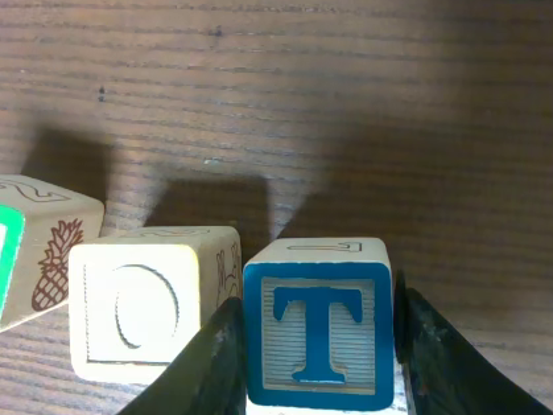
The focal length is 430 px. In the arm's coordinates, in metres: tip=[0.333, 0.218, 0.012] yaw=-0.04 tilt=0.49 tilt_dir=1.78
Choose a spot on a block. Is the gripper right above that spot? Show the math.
Block: at (318, 279)
Spot straight below the gripper: (311, 333)
Gap right in the picture ≈ 0.002 m
Gap up in the picture ≈ 0.014 m
Picture right, in the arm's axes = (cos(yaw), sin(yaw)) = (cos(-0.04), sin(-0.04)) = (0.999, -0.040)
Picture up, in the arm's axes = (-sin(yaw), cos(yaw)) = (0.040, 0.999)
Move = gap right × picture right + gap up × picture up = 0.002 × (0.999, -0.040) + 0.014 × (0.040, 0.999) = (0.003, 0.014) m
Goal = tip + move = (0.333, 0.218) + (0.003, 0.014) = (0.336, 0.232) m
Distance to move = √(0.003² + 0.014²) = 0.014 m
Lined up (within 0.02 m)? 0.014 < 0.02, so yes
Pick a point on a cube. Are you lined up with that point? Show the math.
Cube: at (156, 272)
Spot straight below the gripper: (311, 333)
Gap right in the picture ≈ -0.032 m
Gap up in the picture ≈ 0.015 m
Picture right, in the arm's axes = (cos(yaw), sin(yaw)) = (cos(-0.04), sin(-0.04)) = (0.999, -0.040)
Picture up, in the arm's axes = (-sin(yaw), cos(yaw)) = (0.040, 0.999)
Move = gap right × picture right + gap up × picture up = -0.032 × (0.999, -0.040) + 0.015 × (0.040, 0.999) = (-0.031, 0.016) m
Goal = tip + move = (0.333, 0.218) + (-0.031, 0.016) = (0.302, 0.234) m
Distance to move = √((-0.031)² + 0.016²) = 0.035 m
Lined up (within 0.02 m)? 0.035 ≥ 0.02, so no
